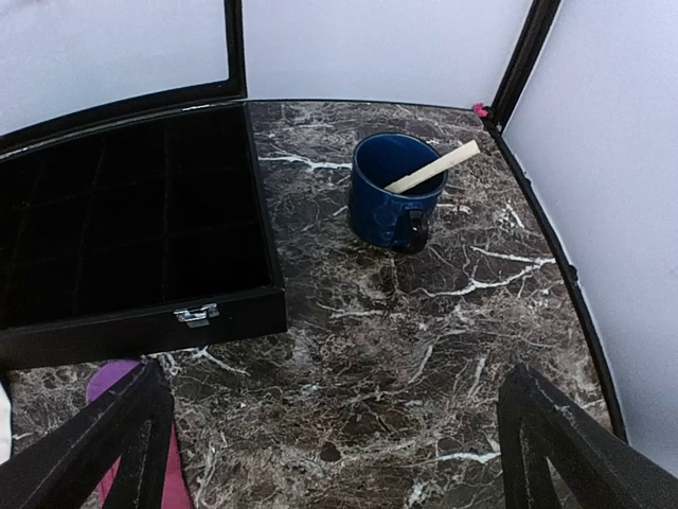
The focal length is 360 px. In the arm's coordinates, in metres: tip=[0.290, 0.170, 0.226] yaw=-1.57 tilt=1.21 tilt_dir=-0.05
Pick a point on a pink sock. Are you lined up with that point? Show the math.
Pink sock: at (175, 493)
Going straight down, the gripper lands at: (298, 448)
Error right in the image ~ -0.095 m
Error up in the image ~ -0.047 m
Image right, in the arm's axes = (cos(yaw), sin(yaw)) = (cos(-1.57), sin(-1.57)) = (0.001, -1.000)
Image up, in the arm's axes = (-sin(yaw), cos(yaw)) = (1.000, 0.001)
Move = error right * image right + error up * image up = -0.095 * (0.001, -1.000) + (-0.047) * (1.000, 0.001) = (-0.047, 0.095) m
New position = tip + move = (0.290, 0.170) + (-0.047, 0.095) = (0.243, 0.265) m
Distance to move = sqrt((-0.047)**2 + 0.095**2) = 0.106 m
Lined up (within 0.02 m)? 0.106 >= 0.02, so no
